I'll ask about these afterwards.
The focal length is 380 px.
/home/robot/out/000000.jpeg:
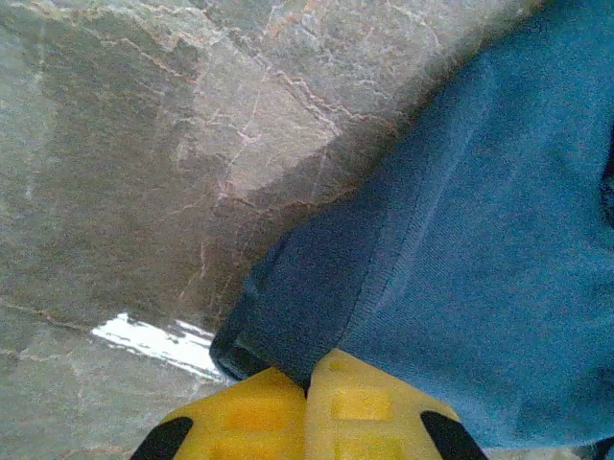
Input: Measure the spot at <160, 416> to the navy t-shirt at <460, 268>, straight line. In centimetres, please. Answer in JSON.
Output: {"value_cm": 10.9}
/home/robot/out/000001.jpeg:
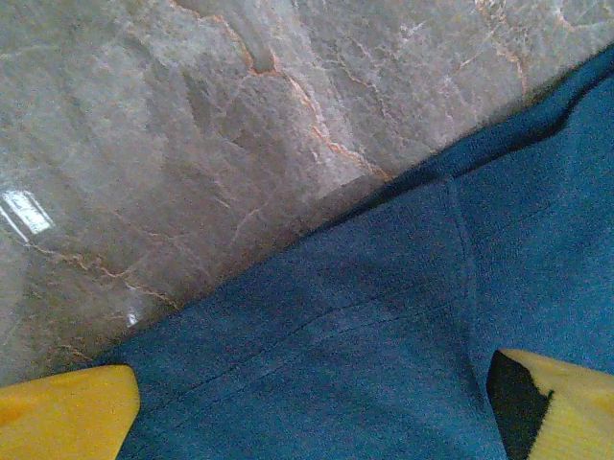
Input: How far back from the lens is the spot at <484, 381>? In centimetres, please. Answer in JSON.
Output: {"value_cm": 9.8}
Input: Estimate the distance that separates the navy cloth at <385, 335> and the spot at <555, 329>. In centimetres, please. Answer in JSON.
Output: {"value_cm": 4.8}
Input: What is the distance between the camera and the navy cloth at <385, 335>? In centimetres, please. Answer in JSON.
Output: {"value_cm": 9.0}
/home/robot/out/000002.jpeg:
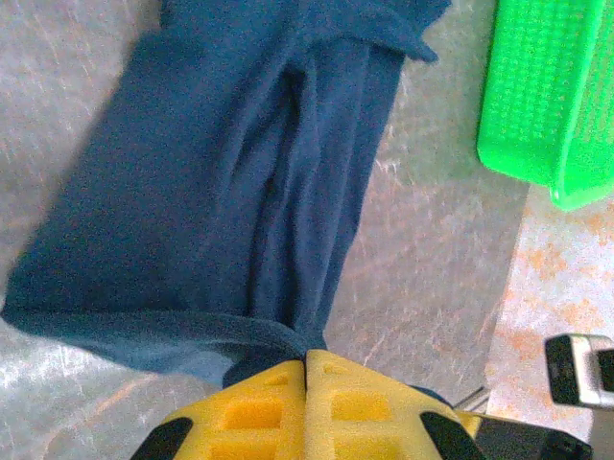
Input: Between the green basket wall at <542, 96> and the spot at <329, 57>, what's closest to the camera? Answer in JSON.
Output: {"value": "spot at <329, 57>"}
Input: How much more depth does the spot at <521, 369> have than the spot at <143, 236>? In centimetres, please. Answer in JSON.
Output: {"value_cm": 39.8}
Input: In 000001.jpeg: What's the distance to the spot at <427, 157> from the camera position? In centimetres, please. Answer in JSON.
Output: {"value_cm": 9.4}
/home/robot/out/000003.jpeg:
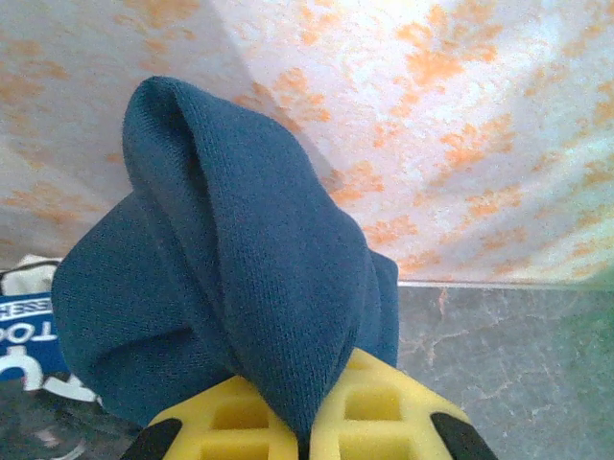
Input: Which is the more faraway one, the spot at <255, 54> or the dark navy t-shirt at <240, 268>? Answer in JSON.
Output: {"value": "spot at <255, 54>"}
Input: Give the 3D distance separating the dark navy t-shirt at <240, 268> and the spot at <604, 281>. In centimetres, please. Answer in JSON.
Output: {"value_cm": 68.2}
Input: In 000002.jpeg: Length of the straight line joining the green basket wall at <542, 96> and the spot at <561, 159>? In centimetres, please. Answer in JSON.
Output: {"value_cm": 6.2}
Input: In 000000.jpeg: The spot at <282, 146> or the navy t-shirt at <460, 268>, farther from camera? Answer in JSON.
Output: {"value": "navy t-shirt at <460, 268>"}
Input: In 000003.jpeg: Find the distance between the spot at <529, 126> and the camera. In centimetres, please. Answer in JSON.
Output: {"value_cm": 25.3}
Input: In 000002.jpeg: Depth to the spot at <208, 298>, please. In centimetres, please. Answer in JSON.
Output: {"value_cm": 23.1}
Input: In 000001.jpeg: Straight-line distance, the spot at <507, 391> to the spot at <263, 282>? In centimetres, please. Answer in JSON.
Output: {"value_cm": 6.1}
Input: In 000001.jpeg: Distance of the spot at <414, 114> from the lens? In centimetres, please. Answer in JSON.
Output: {"value_cm": 9.1}
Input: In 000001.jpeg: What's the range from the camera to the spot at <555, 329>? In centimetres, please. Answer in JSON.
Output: {"value_cm": 9.9}
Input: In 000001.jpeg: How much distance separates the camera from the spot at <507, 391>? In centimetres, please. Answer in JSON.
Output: {"value_cm": 8.5}
